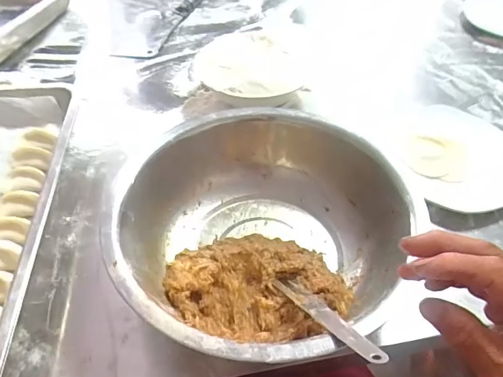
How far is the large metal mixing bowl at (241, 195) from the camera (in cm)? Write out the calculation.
Endpoints: (100, 226), (432, 226)
Actual size ≈ 32.7 cm
Apparent size = 432 - 100 = 332 px
Focal length ≈ 410 px
Depth = focal length × actual size / apparent size = 410 × 32.7 / 332 = 40.4 cm
